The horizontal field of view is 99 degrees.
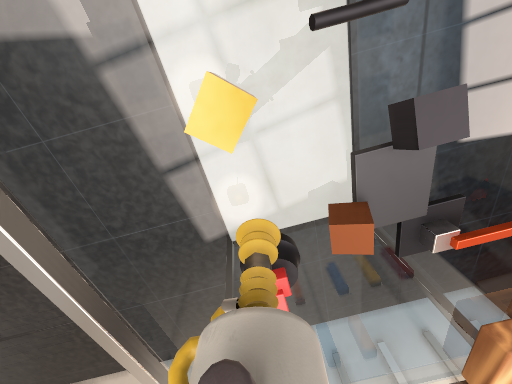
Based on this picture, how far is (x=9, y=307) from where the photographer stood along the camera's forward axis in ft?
4.880

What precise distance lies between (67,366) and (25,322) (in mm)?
616

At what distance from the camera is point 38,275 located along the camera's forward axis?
259 mm

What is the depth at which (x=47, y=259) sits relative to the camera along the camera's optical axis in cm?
26.4

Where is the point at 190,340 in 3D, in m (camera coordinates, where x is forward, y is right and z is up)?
(0.078, -0.023, -0.053)

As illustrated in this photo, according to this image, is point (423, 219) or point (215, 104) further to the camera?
point (423, 219)

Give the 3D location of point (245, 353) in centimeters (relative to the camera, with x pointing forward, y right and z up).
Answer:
(5.4, -0.3, -4.0)

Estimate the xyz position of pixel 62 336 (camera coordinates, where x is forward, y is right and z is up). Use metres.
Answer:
(1.673, -1.473, -1.100)

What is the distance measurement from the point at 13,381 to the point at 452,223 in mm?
3244

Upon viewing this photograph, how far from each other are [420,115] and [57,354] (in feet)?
8.933

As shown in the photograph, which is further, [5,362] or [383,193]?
[5,362]

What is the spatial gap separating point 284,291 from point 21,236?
0.308 metres

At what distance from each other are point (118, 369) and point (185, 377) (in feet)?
8.819

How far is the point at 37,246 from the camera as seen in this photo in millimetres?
257

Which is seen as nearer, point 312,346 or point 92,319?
point 312,346

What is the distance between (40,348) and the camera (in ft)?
5.626

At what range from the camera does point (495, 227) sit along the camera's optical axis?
29.1 cm

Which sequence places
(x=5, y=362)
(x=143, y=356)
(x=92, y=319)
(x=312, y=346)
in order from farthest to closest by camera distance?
1. (x=5, y=362)
2. (x=143, y=356)
3. (x=92, y=319)
4. (x=312, y=346)

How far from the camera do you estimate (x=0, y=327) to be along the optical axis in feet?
5.143

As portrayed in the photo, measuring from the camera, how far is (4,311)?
1500mm

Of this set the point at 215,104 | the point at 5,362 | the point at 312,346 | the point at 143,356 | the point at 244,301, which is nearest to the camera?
the point at 312,346

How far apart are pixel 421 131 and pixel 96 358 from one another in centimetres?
264.6

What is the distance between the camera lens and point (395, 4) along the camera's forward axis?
0.507 ft
